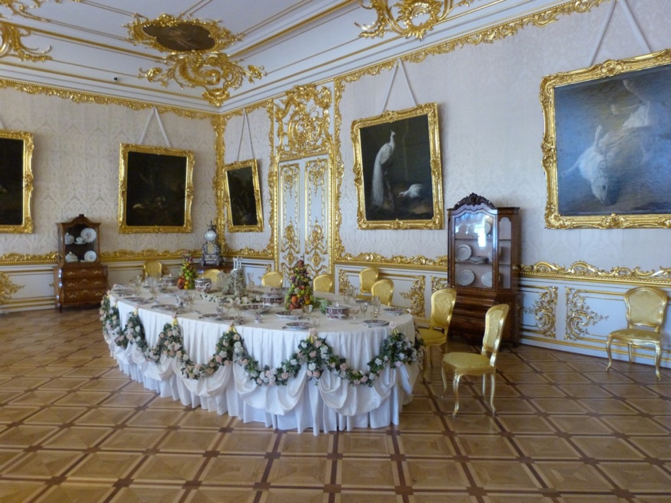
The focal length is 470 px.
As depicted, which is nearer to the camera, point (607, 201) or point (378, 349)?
point (378, 349)

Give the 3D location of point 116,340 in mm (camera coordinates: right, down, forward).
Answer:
(-2244, 919, 4840)

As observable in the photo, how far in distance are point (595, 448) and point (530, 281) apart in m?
3.15

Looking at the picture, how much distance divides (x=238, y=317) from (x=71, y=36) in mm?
7466

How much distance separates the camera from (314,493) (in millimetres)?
2814

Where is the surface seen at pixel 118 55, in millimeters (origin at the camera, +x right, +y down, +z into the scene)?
(-4332, -3900, 9398)

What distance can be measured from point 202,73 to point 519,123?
425cm

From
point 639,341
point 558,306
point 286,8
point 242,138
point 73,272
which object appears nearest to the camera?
point 639,341

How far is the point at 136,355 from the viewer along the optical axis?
4.65 meters

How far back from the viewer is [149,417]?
3.96m

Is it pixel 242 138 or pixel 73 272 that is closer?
pixel 73 272

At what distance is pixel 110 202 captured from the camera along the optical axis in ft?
32.0

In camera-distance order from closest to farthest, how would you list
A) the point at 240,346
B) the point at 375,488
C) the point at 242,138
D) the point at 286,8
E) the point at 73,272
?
the point at 375,488 → the point at 240,346 → the point at 286,8 → the point at 73,272 → the point at 242,138

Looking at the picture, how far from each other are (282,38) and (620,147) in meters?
5.84

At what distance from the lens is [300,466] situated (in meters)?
3.13

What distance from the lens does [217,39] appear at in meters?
5.76

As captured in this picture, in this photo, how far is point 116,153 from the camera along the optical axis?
9.82 meters

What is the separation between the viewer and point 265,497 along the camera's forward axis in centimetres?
277

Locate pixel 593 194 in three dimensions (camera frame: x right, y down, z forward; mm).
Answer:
(3101, -690, 5668)

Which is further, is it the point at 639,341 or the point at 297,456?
the point at 639,341

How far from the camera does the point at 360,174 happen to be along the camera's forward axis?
8.07 m

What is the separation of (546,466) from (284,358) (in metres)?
1.95

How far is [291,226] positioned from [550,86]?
17.6ft
